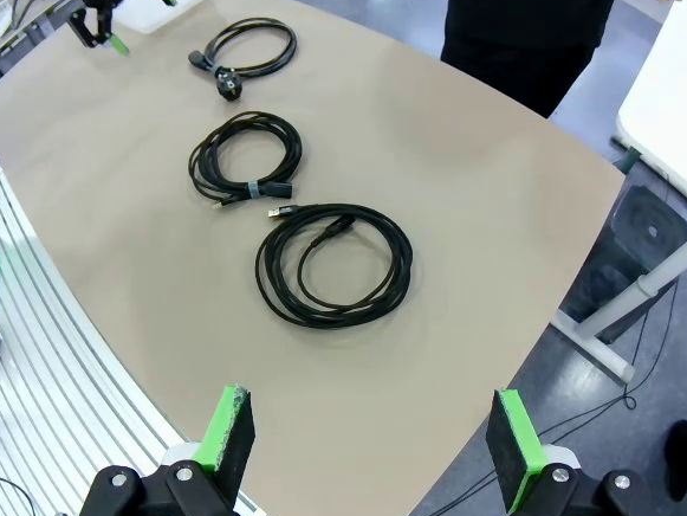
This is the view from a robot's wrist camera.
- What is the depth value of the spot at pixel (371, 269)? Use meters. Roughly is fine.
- 0.46 meters
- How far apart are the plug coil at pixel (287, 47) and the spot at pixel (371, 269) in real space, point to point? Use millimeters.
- 392 millimeters
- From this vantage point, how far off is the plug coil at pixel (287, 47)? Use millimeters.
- 615 millimeters
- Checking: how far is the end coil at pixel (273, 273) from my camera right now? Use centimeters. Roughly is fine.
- 45 centimeters
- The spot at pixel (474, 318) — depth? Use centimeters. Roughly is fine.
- 43 centimeters
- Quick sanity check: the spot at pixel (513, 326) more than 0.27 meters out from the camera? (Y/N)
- Y
